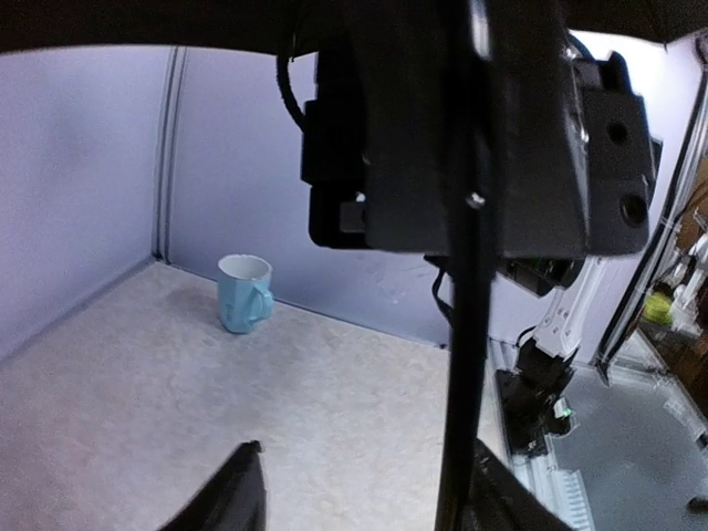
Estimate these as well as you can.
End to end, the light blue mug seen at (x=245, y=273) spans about 12.8cm.
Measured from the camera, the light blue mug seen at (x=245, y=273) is 61.6cm away.
